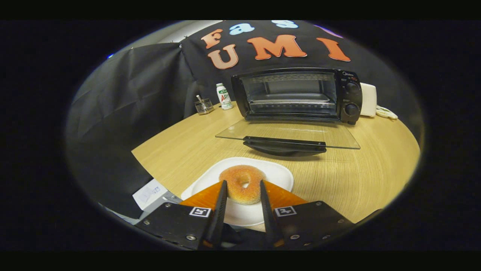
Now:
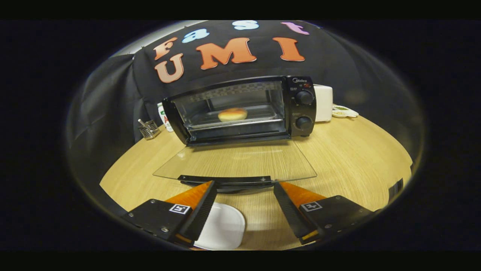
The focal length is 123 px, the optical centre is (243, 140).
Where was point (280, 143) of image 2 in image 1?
[330, 126]
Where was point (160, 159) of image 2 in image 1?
[214, 129]
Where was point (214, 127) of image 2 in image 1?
[274, 103]
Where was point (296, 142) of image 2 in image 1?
[343, 126]
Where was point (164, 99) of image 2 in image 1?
[233, 76]
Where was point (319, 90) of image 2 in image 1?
[364, 87]
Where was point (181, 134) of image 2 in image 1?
[242, 107]
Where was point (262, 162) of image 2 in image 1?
[314, 136]
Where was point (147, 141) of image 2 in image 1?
[200, 116]
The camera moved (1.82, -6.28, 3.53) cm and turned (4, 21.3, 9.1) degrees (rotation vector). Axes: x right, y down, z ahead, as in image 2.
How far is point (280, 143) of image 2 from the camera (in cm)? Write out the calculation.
Same point in image 1: (330, 126)
Lens distortion: too large to triangulate
Depth by eye: about 31.2 cm
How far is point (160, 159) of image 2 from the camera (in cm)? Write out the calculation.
Same point in image 1: (214, 129)
Lens distortion: too large to triangulate
Depth by eye: about 36.0 cm
